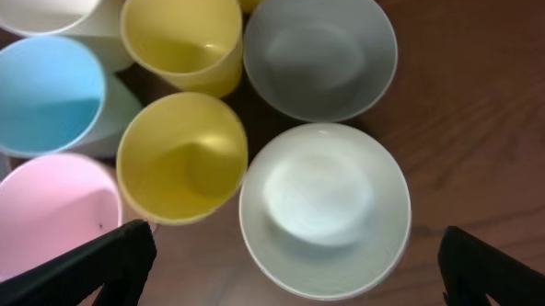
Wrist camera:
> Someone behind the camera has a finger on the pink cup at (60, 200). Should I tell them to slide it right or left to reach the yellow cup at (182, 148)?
right
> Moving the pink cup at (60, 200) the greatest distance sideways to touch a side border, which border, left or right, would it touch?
right
